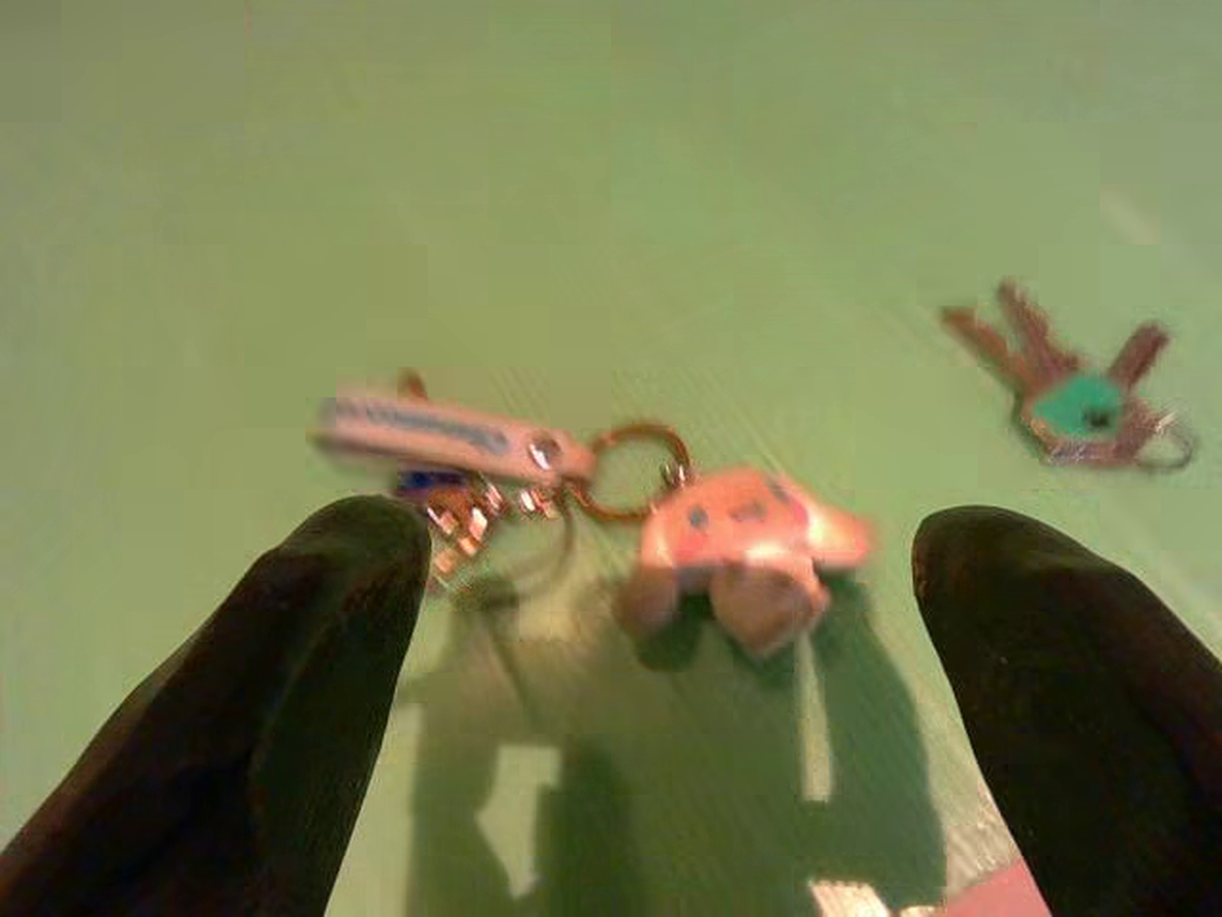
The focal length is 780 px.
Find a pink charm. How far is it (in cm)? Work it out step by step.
Location: (739, 535)
Edges: (642, 534), (828, 597)
Apparent span = sqrt((828 - 642)^2 + (597 - 534)^2) = 196 px
Real span ≈ 3.4 cm
Depth = focal length * real span / apparent span = 780 * 3.4 / 196 = 13.5 cm
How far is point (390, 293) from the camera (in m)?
0.200
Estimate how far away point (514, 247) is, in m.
0.204
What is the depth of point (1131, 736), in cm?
6.3
